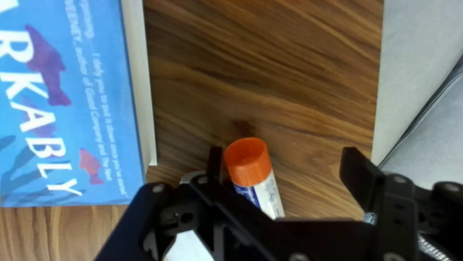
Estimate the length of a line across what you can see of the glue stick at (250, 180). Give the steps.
True size ~ 2.3 cm
Edge pixels: (234, 185), (273, 174)
Size in pixels = sqrt((273 - 234)**2 + (185 - 174)**2) = 41 px
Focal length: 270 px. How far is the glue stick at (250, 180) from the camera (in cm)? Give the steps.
Depth = focal length * true size / size in pixels = 270 * 2.3 / 41 = 15.1 cm
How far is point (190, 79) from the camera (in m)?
0.139
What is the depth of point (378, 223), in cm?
8.5
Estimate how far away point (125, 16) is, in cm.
9.9
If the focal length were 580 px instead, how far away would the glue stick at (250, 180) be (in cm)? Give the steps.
Depth = focal length * true size / size in pixels = 580 * 2.3 / 41 = 32.5 cm
